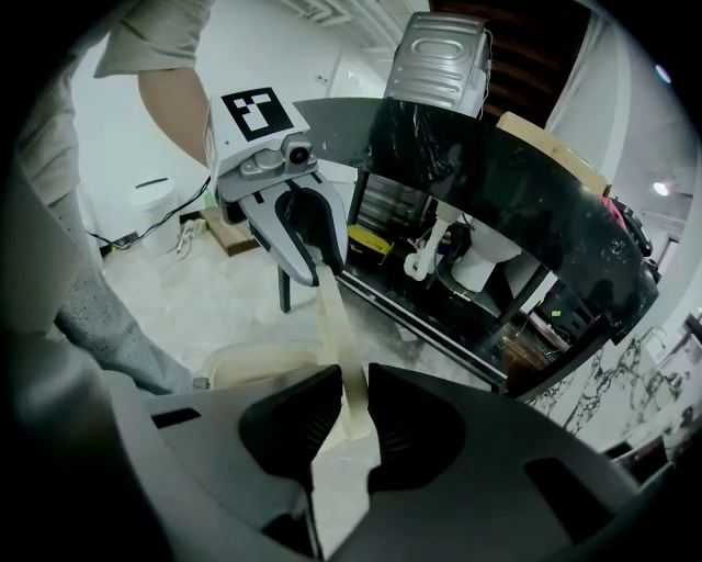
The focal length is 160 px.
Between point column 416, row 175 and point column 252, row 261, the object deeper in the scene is point column 252, row 261.
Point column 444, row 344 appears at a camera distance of 48 cm.
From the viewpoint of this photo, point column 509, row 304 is 61 cm away.
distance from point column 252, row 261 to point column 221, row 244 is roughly 35 cm
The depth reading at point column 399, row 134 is 23 cm.
